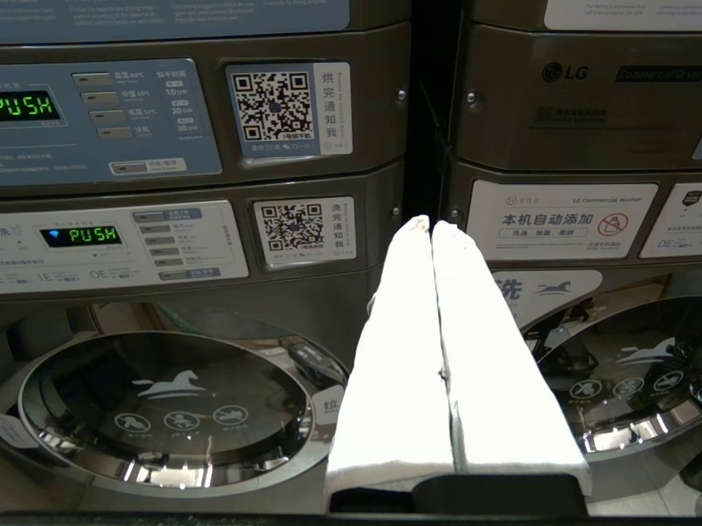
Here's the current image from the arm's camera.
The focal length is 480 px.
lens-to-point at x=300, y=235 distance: 52.5 centimetres
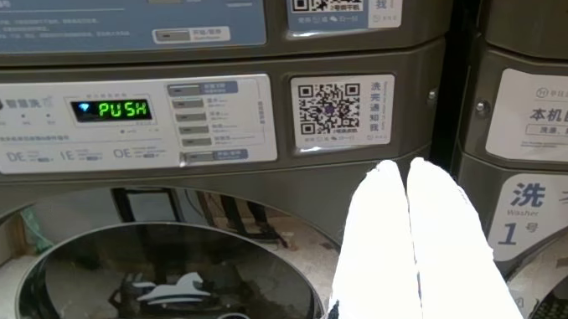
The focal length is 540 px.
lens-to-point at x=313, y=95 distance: 55.1 centimetres
